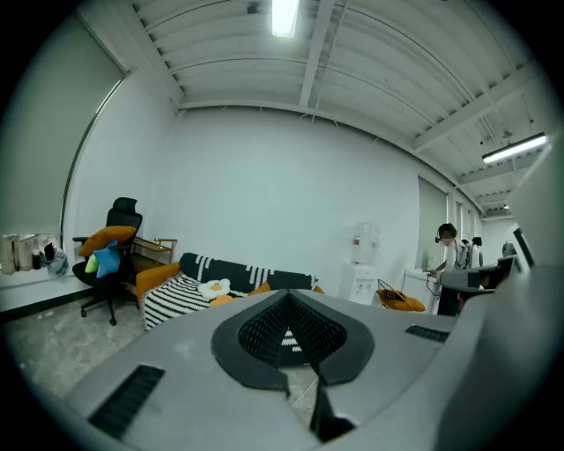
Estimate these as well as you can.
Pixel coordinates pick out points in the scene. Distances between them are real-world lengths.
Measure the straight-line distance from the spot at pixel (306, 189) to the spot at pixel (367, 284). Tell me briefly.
Straight line: 1.23 m.

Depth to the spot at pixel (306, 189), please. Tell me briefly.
Close to 1.49 m.

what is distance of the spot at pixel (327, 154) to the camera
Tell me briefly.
Roughly 1.54 m from the viewpoint.

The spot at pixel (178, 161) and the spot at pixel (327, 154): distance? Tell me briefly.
It comes to 1.97 m.

